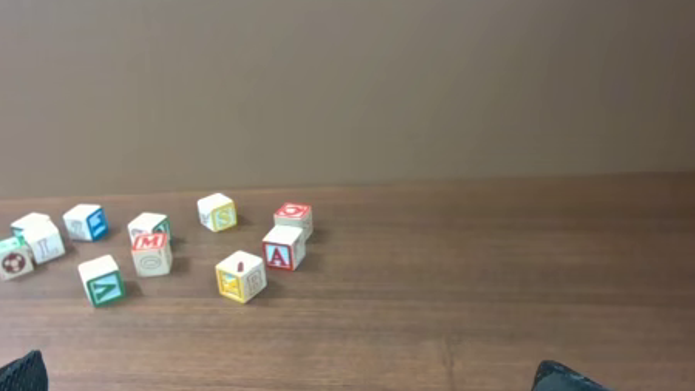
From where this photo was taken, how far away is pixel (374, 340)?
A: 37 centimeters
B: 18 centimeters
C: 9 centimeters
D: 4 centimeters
A
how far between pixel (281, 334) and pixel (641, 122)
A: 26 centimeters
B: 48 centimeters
B
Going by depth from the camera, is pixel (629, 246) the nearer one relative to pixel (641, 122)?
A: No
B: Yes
B
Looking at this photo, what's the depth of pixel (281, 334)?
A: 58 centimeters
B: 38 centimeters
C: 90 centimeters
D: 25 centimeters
B
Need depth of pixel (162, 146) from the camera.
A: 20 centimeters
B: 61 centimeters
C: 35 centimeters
B
